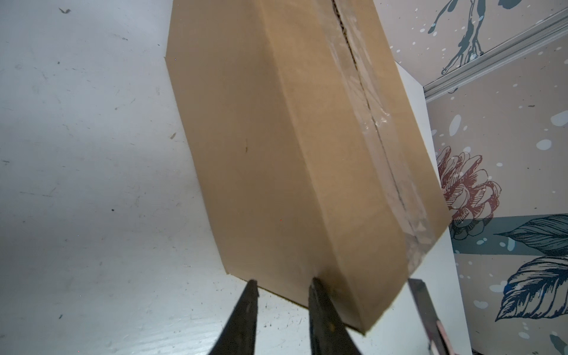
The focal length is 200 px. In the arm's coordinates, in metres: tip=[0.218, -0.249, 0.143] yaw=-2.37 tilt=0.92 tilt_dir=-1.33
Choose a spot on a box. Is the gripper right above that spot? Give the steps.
Box: pixel (324, 198)
Spot straight below the gripper: (206, 262)
Error right in the image ≈ 0.002 m
Error up in the image ≈ 0.035 m
Image right, in the arm's axes = (cos(yaw), sin(yaw)) = (cos(-2.37), sin(-2.37)) = (-0.717, -0.697)
Image up, in the arm's axes = (-sin(yaw), cos(yaw)) = (0.697, -0.717)
Move = error right × image right + error up × image up = 0.002 × (-0.717, -0.697) + 0.035 × (0.697, -0.717) = (0.023, -0.026) m
Goal = tip + move = (0.218, -0.249) + (0.023, -0.026) = (0.241, -0.275) m
Distance to move = √(0.023² + (-0.026)²) = 0.035 m
Lined up (within 0.02 m)? 0.035 ≥ 0.02, so no
